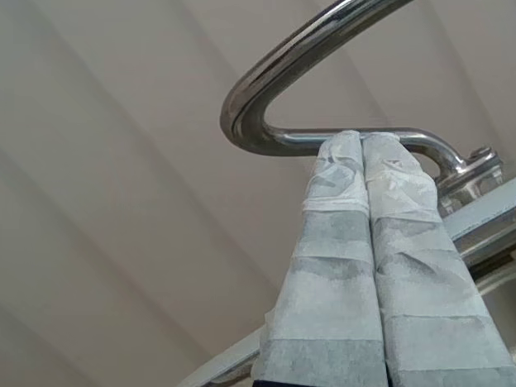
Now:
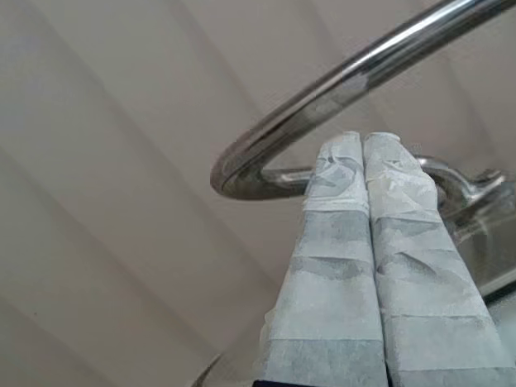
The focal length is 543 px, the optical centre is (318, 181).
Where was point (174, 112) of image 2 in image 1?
[193, 128]
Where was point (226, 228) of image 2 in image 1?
[236, 245]
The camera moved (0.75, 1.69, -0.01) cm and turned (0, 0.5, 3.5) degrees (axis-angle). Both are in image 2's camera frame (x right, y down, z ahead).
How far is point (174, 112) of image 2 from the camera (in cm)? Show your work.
Match in image 1: (193, 128)
Lens distortion: small
Corrected for the turn = (193, 128) rotated by (0, -0.5, -3.5) degrees = (185, 136)
Disparity in y = 136 − 112 = 24 px
Pixels from centre = 136 − 181 = -45 px
Depth = (focal length × move down − pixels from centre × move ahead) ÷ disparity = (543 × 1.69 − (-45) × (-0.01)) ÷ 24 = (917.67 − 0.45) ÷ 24 = 917.22 ÷ 24 = 38.2 cm
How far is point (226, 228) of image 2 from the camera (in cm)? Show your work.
Match in image 1: (236, 245)
Lens distortion: small
Corrected for the turn = (236, 245) rotated by (0, -0.5, -3.5) degrees = (235, 250)
Disparity in y = 250 − 228 = 22 px
Pixels from centre = 250 − 181 = 69 px
Depth = (focal length × move down − pixels from centre × move ahead) ÷ disparity = (543 × 1.69 − 69 × (-0.01)) ÷ 22 = (917.67 − (-0.69)) ÷ 22 = 918.36 ÷ 22 = 41.7 cm
